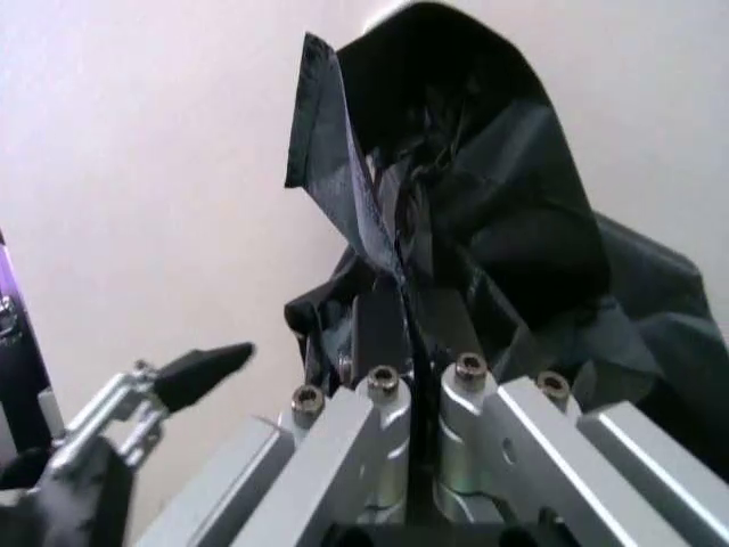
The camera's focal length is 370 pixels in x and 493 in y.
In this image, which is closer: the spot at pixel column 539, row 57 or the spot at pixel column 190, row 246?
the spot at pixel column 539, row 57
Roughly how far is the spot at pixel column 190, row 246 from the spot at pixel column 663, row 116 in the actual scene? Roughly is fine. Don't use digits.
four hundred eighteen millimetres
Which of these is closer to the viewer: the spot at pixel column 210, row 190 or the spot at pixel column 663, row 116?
the spot at pixel column 663, row 116
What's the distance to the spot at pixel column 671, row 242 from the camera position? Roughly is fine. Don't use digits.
two hundred thirty-seven millimetres
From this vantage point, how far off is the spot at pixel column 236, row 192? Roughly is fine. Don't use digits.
three hundred seventy millimetres
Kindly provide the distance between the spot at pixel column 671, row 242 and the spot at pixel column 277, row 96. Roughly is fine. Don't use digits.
three hundred thirteen millimetres
